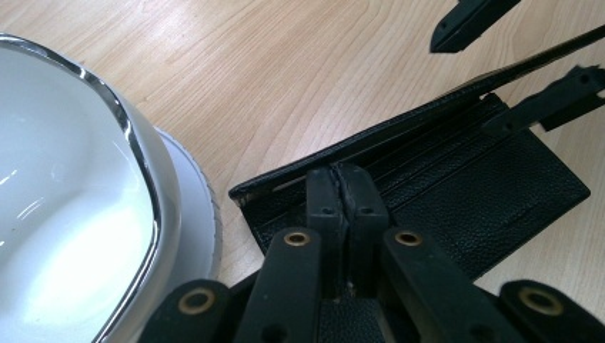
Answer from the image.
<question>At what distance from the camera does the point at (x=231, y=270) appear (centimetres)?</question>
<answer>17 cm</answer>
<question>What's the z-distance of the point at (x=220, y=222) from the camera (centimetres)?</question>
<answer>18 cm</answer>
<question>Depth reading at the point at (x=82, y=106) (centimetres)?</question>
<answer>13 cm</answer>
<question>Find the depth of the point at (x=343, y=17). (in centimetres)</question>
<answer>26 cm</answer>
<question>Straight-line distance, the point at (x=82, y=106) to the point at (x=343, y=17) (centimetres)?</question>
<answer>21 cm</answer>
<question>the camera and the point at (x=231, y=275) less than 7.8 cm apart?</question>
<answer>no</answer>
